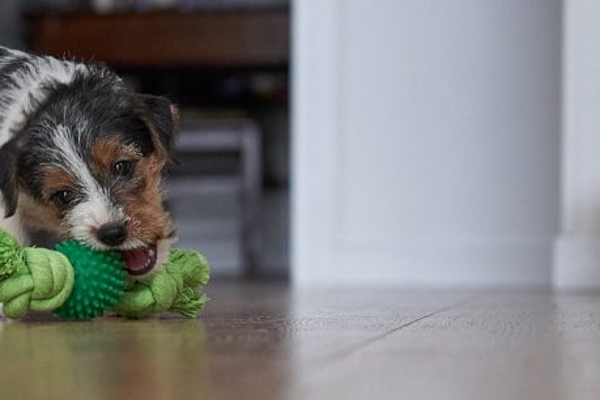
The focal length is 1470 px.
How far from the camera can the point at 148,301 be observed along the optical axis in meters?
1.59

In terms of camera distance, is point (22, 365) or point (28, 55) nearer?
point (22, 365)

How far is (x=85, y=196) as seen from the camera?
59.6 inches

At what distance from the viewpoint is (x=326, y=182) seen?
4300mm

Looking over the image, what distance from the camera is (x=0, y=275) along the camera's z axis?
57.5 inches

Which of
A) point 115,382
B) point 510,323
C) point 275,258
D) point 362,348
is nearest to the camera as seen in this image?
point 115,382

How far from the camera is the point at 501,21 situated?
14.0 feet

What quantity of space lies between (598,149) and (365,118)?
86cm

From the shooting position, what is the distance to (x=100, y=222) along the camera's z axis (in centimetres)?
149

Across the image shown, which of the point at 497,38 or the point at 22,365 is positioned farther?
the point at 497,38

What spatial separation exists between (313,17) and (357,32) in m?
0.14

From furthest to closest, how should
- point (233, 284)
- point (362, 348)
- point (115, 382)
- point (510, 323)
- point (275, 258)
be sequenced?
point (275, 258), point (233, 284), point (510, 323), point (362, 348), point (115, 382)

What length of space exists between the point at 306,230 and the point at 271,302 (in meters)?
2.04

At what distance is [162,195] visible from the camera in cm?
162

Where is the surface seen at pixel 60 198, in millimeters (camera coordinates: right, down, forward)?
(-251, -2, 1528)

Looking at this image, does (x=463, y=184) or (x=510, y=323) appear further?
(x=463, y=184)

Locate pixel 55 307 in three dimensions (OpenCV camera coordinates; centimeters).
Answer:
(-25, 11, 150)

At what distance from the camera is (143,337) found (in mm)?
1226

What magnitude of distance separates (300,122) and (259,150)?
231 cm

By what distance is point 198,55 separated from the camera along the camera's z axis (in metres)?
6.05

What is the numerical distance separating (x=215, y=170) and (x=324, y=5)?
104 inches

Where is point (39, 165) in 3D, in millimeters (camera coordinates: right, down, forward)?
(-270, -36, 1511)

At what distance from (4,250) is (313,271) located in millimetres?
2875
